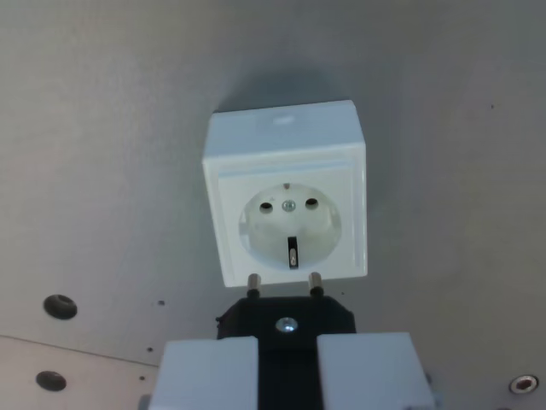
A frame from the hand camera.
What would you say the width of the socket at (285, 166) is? 2.3 in.
